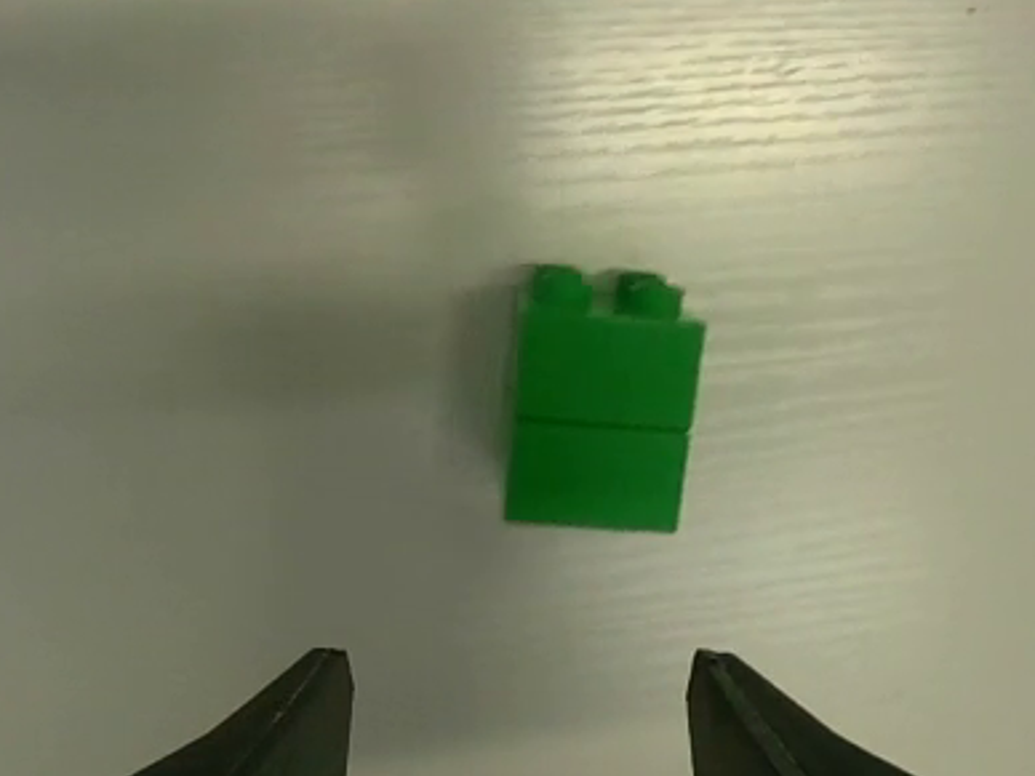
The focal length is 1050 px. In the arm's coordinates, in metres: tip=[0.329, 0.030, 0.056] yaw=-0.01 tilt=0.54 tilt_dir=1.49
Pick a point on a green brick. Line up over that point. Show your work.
Green brick: at (604, 478)
Where the gripper would land: (506, 506)
Offset right in the picture ≈ 0.017 m
Offset up in the picture ≈ 0.014 m
Picture right, in the arm's axes = (cos(yaw), sin(yaw)) = (cos(-0.01), sin(-0.01)) = (1.000, -0.010)
Picture up, in the arm's axes = (-sin(yaw), cos(yaw)) = (0.010, 1.000)
Move = offset right × picture right + offset up × picture up = 0.017 × (1.000, -0.010) + 0.014 × (0.010, 1.000) = (0.017, 0.014) m
Goal = tip + move = (0.329, 0.030) + (0.017, 0.014) = (0.346, 0.044) m
Distance to move = √(0.017² + 0.014²) = 0.022 m
Lined up already (within 0.02 m)? 0.022 ≥ 0.02, so no
